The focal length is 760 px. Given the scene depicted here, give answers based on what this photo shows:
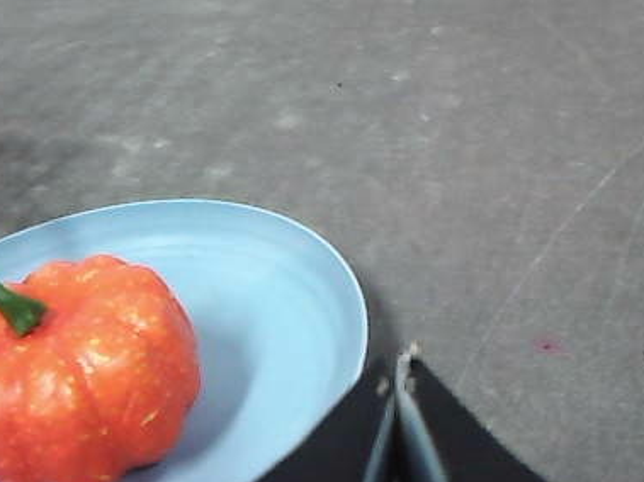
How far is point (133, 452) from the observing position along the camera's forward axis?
0.813ft

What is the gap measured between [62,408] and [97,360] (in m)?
0.016

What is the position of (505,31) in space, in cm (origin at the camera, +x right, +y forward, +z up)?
(13.3, 54.7, 15.3)

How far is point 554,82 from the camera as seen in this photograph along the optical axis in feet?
1.538

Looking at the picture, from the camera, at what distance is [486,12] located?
1.915 ft

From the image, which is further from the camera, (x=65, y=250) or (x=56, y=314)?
(x=65, y=250)

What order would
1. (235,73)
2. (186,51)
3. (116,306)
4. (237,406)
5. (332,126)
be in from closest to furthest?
(116,306) → (237,406) → (332,126) → (235,73) → (186,51)

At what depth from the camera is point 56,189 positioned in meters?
0.439

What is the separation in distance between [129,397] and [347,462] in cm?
16.3

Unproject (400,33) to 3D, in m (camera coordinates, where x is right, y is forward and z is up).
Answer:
(0.058, 0.568, 0.156)

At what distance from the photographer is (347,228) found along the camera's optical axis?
373mm

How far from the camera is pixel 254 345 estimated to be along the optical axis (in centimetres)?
31.0

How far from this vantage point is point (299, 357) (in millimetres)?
300

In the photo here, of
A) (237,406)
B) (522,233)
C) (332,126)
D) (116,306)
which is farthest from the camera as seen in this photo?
(332,126)

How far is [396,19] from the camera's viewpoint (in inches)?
23.31

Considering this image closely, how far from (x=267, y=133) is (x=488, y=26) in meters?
0.207

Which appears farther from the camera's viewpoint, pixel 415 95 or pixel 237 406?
pixel 415 95

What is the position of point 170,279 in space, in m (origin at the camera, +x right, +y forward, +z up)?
(-0.067, 0.351, -0.017)

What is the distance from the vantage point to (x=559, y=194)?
0.370 meters

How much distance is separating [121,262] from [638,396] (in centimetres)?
18.8

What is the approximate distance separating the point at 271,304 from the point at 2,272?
119 mm

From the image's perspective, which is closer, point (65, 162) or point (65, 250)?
point (65, 250)

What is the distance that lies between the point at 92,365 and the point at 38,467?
0.035 meters
